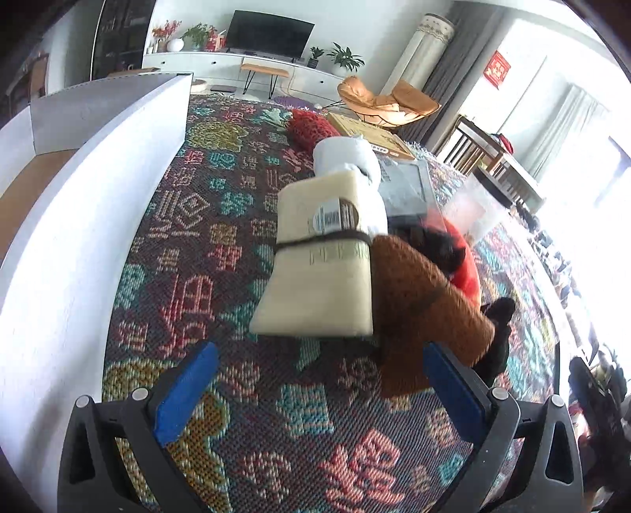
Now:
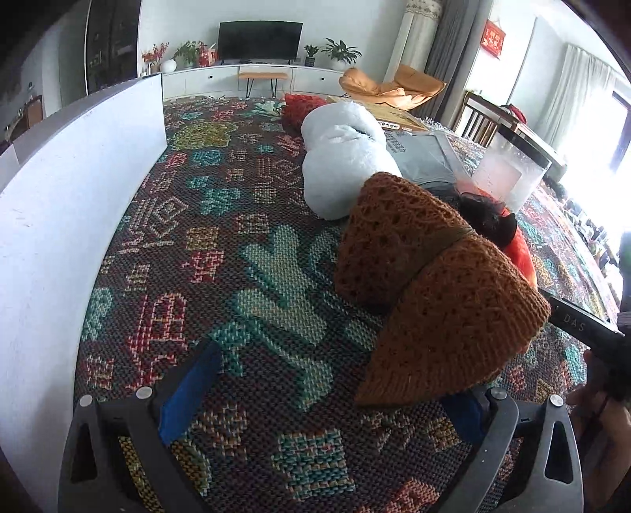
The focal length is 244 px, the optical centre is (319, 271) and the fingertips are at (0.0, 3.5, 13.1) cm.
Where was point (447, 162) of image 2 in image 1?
[423, 194]
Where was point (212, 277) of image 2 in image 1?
[233, 267]
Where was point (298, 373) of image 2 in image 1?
[296, 342]
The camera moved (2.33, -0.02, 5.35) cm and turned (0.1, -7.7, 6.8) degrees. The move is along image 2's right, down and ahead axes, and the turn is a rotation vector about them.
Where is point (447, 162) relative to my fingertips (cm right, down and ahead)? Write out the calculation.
Match in image 1: (423, 194)
Lens distortion: too large to triangulate
Depth ≈ 23.8 cm
Right of the camera ≈ 15.1 cm
Down from the camera ≈ -12.9 cm
From the fingertips = (right, down, depth) - fingertips = (15.1, -12.9, 23.8) - (0.0, 3.5, 13.1) = (15.1, -16.4, 10.7) cm
If I closed now, would that point be between the fingertips? no
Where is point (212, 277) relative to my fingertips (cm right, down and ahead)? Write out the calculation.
Match in image 1: (233, 267)
Lens distortion: small
Without the rotation = (233, 267) rotated by (-0.1, 7.7, -6.8) degrees = (268, 276)
Shift in x = 268 - 212 = 56 px
Pixels from centre = 268 - 319 = -51 px
Depth = (focal length * move right - pixels from centre * move ahead) / shift = (244 * 2.33 - (-51) * 5.35) / 56 = (568.52 - (-272.85)) / 56 = 841.37 / 56 = 15.0 cm
Right of the camera ≈ -7.1 cm
Down from the camera ≈ 0.4 cm
From the fingertips = (right, down, depth) - fingertips = (-7.1, 0.4, 15.0) - (0.0, 3.5, 13.1) = (-7.1, -3.1, 1.9) cm
If I closed now, would that point be between the fingertips? no
